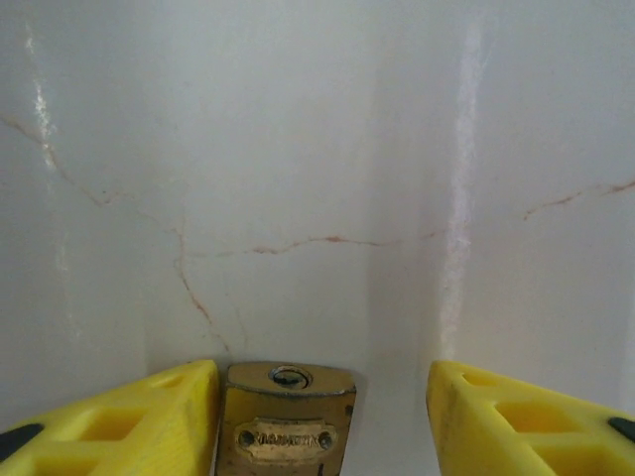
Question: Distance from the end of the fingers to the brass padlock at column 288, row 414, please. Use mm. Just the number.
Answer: 13

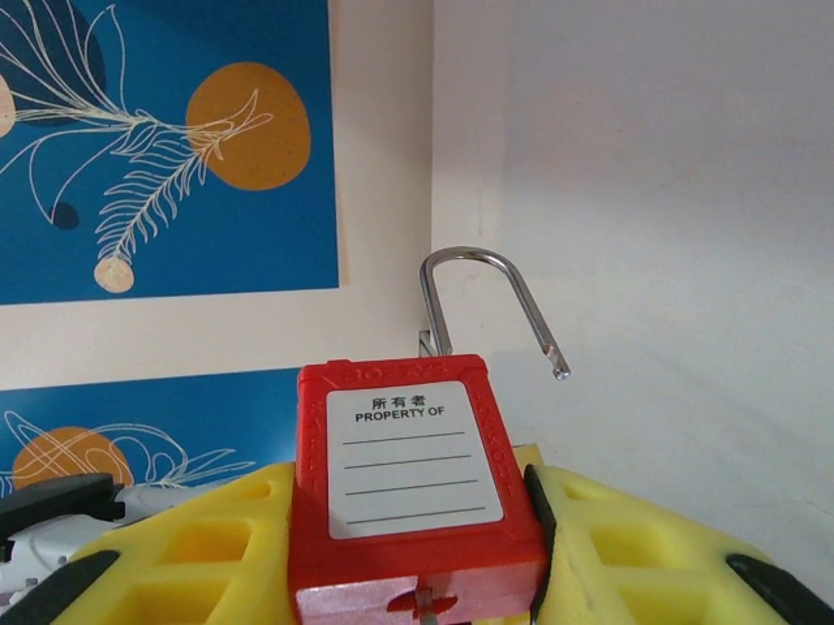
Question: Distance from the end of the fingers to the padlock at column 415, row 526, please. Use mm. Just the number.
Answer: 19

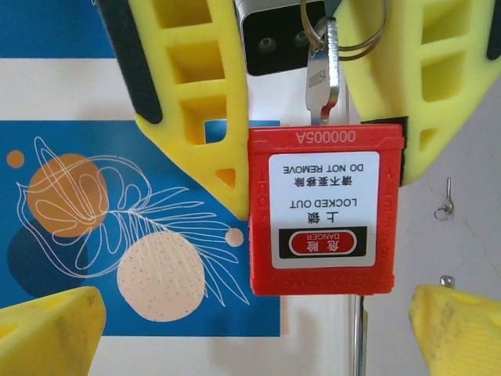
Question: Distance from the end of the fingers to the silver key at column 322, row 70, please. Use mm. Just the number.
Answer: 68

